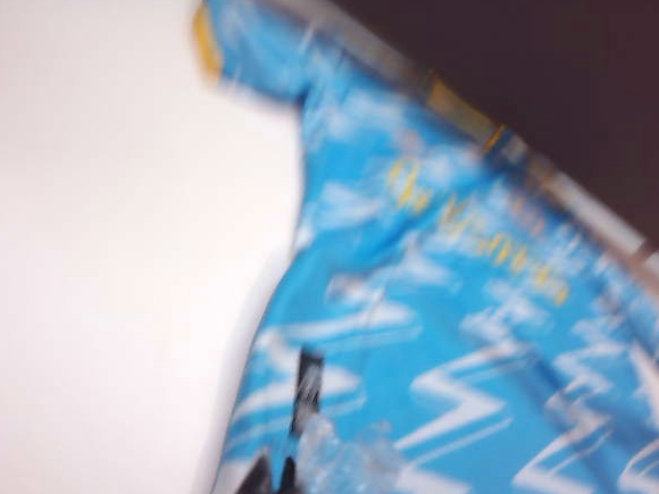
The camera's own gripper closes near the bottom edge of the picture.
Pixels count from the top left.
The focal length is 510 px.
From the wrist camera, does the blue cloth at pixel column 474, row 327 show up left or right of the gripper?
right

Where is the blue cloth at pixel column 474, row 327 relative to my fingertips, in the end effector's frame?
right by 125 mm, down by 163 mm, forward by 277 mm

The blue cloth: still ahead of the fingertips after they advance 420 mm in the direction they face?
nope

